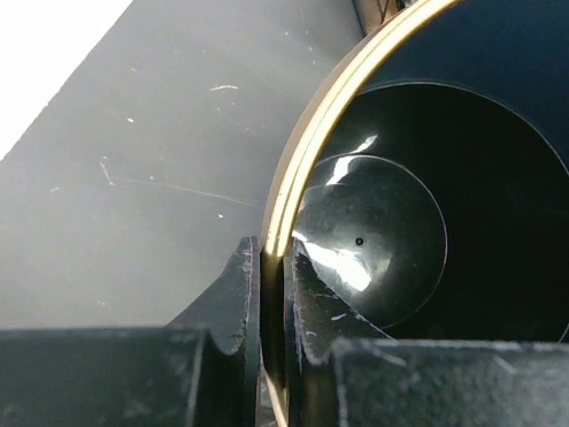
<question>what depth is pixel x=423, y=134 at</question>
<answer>0.282 m</answer>
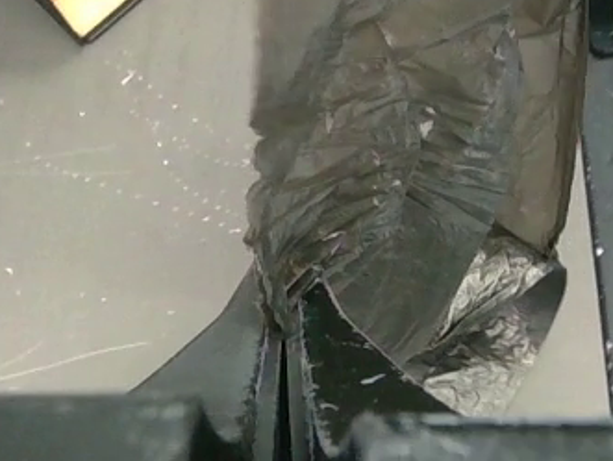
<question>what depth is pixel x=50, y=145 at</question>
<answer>0.523 m</answer>
